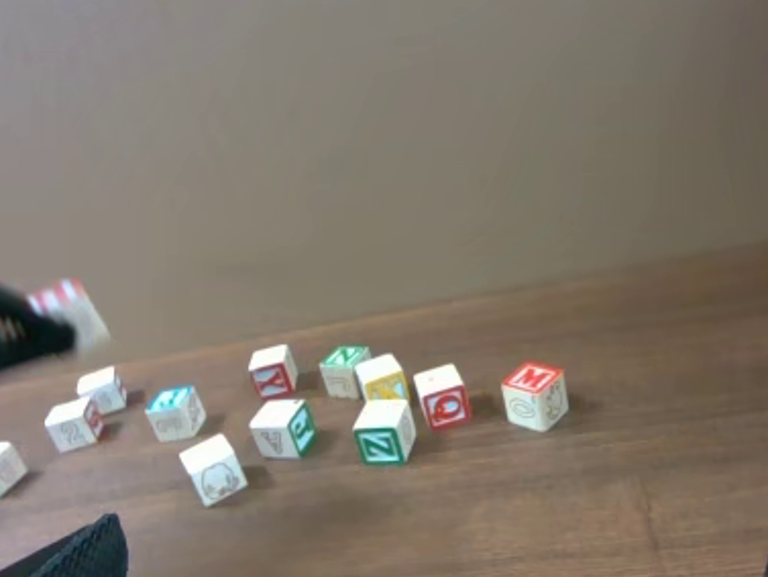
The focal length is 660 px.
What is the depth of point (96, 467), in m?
0.505
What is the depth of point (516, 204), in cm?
60.3
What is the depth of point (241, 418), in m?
0.525
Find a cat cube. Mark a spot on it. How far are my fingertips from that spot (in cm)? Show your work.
Where the fingertips would meet: pixel (444, 559), depth ≈ 9.5 cm
Cat cube: pixel (210, 461), depth ≈ 42.6 cm
Forward = object depth − fingertip depth = 42.6 − 9.5 = 33.1 cm
Right of the fingertips ≈ -15.1 cm
Down from the fingertips ≈ 5.9 cm
Straight-line distance = √(forward² + right² + down²) = √(33.1² + (-15.1)² + 5.9²) = 36.9 cm
